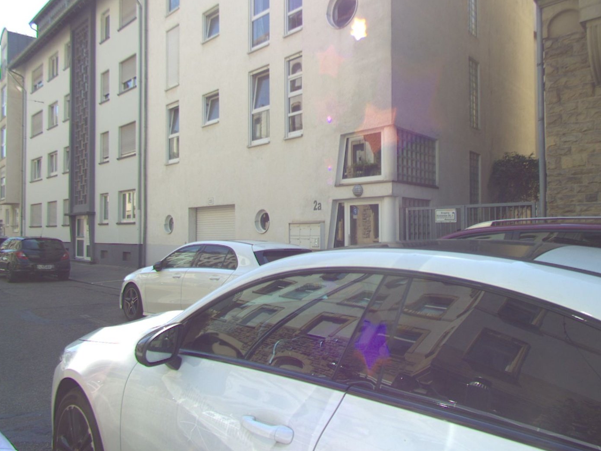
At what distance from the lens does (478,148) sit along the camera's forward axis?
12658mm

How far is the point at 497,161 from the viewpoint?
13606 mm

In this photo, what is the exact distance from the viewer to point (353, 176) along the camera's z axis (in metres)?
12.4

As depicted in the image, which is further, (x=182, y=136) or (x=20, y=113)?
(x=20, y=113)

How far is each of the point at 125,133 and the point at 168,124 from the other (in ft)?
12.7

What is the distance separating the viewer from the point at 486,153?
13.1 metres

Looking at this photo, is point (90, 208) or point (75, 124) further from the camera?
point (75, 124)

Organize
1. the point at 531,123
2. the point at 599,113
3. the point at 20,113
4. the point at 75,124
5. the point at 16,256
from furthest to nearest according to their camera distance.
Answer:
the point at 20,113 → the point at 75,124 → the point at 531,123 → the point at 16,256 → the point at 599,113

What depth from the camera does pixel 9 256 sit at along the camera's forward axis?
14.2 metres

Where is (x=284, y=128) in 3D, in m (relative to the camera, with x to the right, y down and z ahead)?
(-0.41, -2.58, 11.81)

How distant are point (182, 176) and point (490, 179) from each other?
10488 mm

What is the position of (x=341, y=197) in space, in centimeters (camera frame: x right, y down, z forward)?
(101, -65, 1032)

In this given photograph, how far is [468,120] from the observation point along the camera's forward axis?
12.2 metres

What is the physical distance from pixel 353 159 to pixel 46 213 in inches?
851

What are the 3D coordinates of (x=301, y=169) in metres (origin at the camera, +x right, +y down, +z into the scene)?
(0.05, -1.44, 11.33)

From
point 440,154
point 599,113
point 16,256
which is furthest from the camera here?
point 16,256

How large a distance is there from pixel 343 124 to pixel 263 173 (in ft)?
10.2

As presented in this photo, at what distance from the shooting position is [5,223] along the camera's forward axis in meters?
34.3

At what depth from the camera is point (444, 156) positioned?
435 inches

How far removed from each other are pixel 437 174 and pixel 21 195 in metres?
29.5

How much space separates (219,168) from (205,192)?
3.50ft

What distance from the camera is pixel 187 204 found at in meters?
15.3

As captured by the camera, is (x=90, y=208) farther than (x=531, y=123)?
Yes
